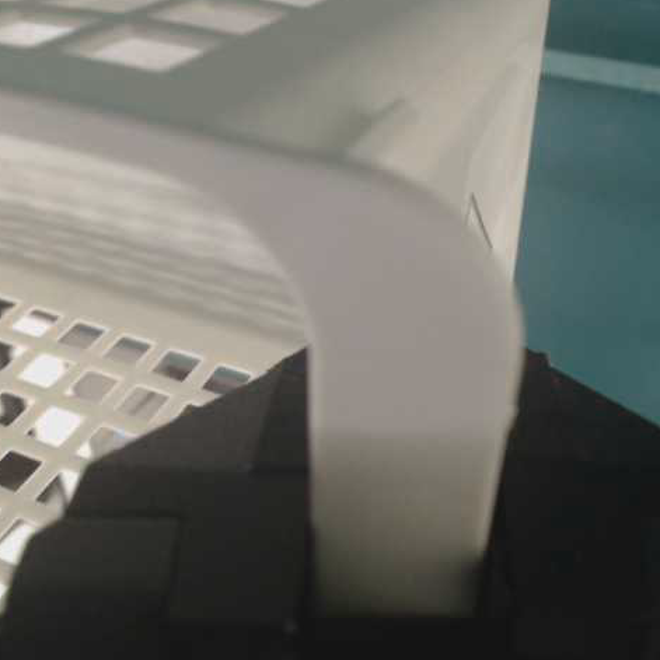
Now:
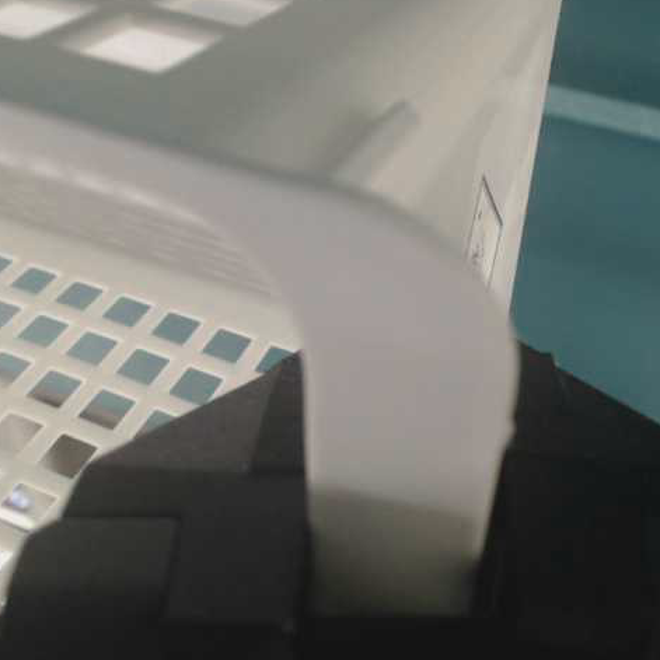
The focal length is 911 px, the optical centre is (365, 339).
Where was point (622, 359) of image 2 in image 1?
out of view
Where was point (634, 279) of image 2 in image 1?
out of view
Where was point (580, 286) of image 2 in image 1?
out of view
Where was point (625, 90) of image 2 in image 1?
out of view
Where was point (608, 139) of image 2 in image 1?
out of view
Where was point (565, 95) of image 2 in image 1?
out of view
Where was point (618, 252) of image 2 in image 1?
out of view
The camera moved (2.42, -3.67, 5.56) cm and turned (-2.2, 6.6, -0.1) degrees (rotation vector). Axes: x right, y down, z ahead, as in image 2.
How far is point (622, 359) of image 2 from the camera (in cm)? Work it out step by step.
In image 1: out of view, so can't triangulate
Estimated depth ~ 45.1 cm
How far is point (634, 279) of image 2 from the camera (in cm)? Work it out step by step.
In image 1: out of view, so can't triangulate
Estimated depth ~ 42.4 cm
